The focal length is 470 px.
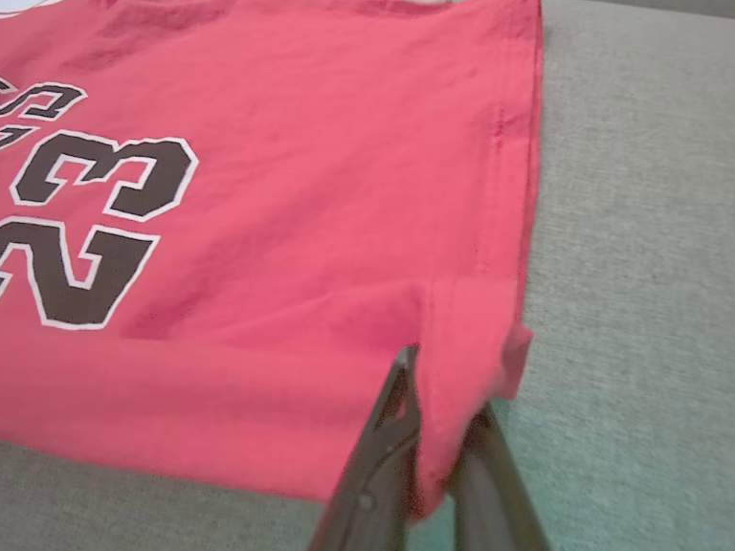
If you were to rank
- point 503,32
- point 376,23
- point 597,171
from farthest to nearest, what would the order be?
point 376,23 → point 503,32 → point 597,171

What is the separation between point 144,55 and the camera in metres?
0.27

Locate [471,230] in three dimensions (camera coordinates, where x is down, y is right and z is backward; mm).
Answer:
(-17, 39, -177)

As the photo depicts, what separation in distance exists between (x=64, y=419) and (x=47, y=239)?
0.08 metres

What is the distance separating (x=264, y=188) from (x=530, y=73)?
0.14 m

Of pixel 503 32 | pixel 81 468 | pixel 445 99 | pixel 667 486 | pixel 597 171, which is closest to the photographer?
pixel 667 486

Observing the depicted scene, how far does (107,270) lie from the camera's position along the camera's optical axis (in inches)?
7.45

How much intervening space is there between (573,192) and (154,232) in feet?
0.55

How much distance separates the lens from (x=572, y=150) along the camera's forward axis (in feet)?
0.66

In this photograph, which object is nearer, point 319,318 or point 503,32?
point 319,318

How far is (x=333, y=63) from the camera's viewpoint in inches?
9.71

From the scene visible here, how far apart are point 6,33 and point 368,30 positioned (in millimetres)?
210

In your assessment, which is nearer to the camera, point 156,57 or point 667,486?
point 667,486

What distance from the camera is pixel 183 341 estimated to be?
0.540ft

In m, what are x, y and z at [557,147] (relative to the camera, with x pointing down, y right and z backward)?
(-0.056, 0.083, -0.203)

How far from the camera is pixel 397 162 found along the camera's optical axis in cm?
20.0

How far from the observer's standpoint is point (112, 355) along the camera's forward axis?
15.1 cm

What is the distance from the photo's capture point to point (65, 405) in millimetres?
149

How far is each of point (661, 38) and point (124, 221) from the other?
28.3cm

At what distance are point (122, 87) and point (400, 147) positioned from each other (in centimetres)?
14.7

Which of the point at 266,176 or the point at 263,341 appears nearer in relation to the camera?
the point at 263,341

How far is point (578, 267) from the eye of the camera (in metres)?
0.17

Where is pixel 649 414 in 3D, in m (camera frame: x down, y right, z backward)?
(0.045, 0.092, -0.140)
